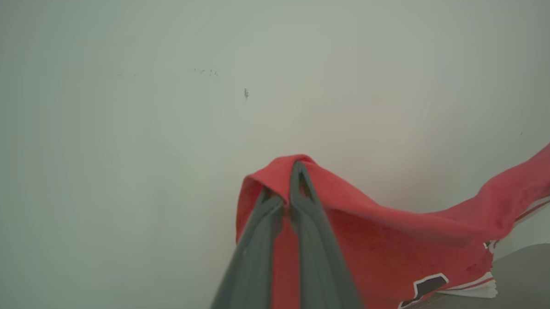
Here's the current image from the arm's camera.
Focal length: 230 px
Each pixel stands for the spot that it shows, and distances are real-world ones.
The point at (207,285) is how far from the point at (172,43)?
Answer: 10.6 in.
Find the distance between the point at (90,220) and the camera.
Answer: 8.2 in.
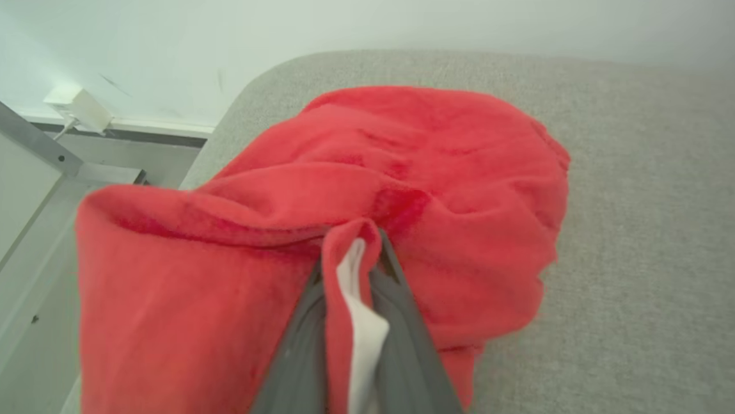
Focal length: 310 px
The point at (466,38) is how far from the point at (33,23)?
Answer: 26.4 in.
Find the distance between the point at (370,20) and the camera.
Answer: 14.4 in.
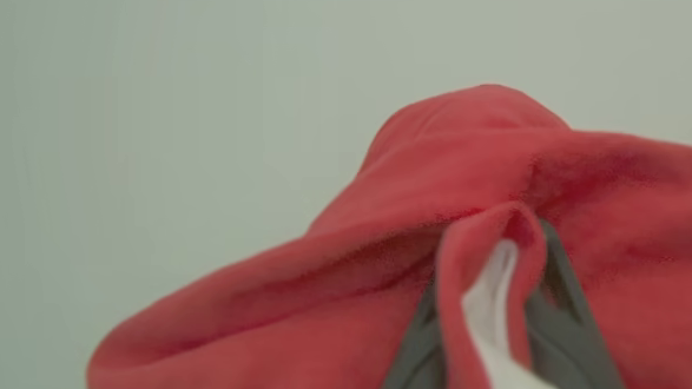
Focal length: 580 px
The point at (560,81) is how far from the point at (593,24)?
Answer: 2.2 in.
Find the distance between the point at (590,70) and the camera.
Answer: 17.1 in.
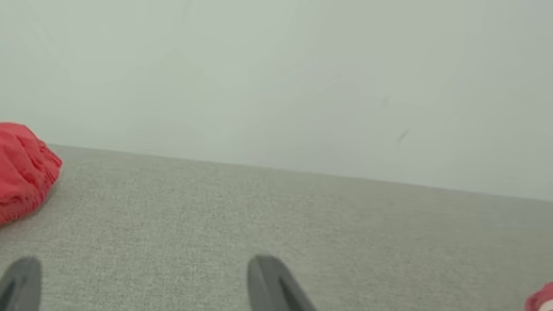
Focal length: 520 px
The point at (413,301) is how far from the point at (469,218)?
Answer: 6.0 in.
Find the distance between the point at (505,282) and the camera.
Answer: 13.9 in.
